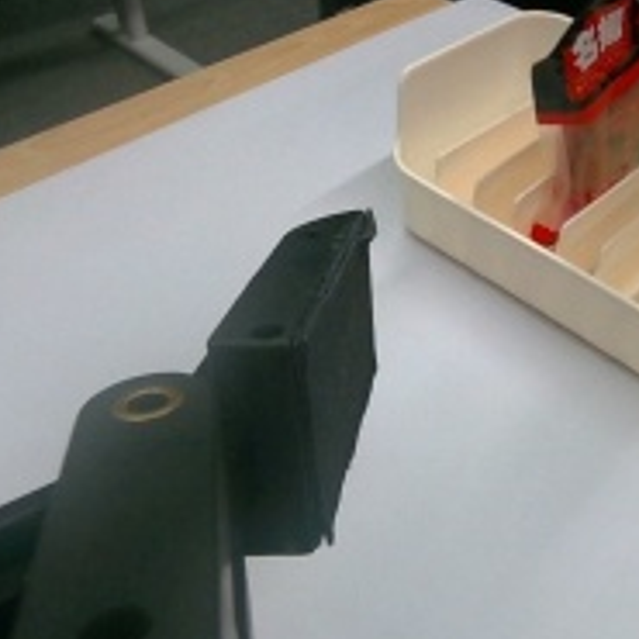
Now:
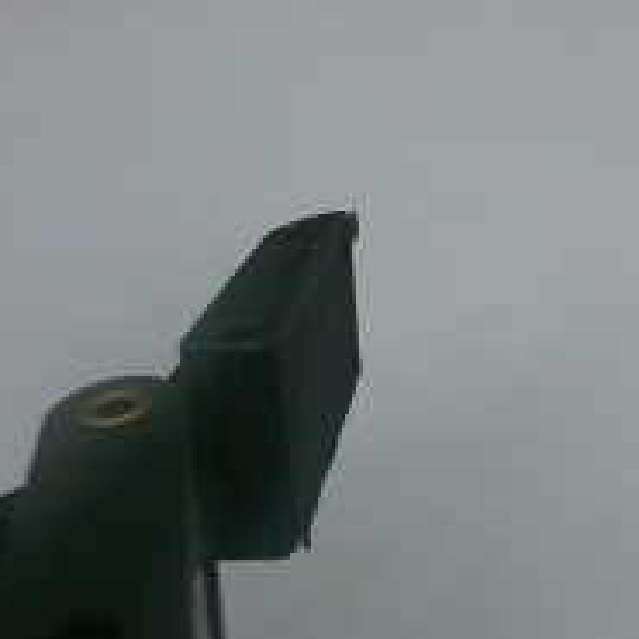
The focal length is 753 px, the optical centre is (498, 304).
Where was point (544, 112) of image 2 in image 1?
hidden
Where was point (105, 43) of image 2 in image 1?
out of view
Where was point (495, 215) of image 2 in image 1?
hidden
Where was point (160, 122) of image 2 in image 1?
out of view
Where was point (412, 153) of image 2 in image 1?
hidden
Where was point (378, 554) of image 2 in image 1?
out of view
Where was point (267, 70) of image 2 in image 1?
out of view
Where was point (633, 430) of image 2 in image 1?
out of view
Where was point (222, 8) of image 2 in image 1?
out of view
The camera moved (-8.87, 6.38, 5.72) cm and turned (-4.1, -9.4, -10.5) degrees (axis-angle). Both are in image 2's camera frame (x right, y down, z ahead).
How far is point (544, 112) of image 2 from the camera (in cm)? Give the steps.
Match in image 1: hidden, so can't triangulate
Estimated depth: about 31.7 cm
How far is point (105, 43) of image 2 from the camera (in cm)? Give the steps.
Match in image 1: out of view, so can't triangulate
Estimated depth: about 31.4 cm
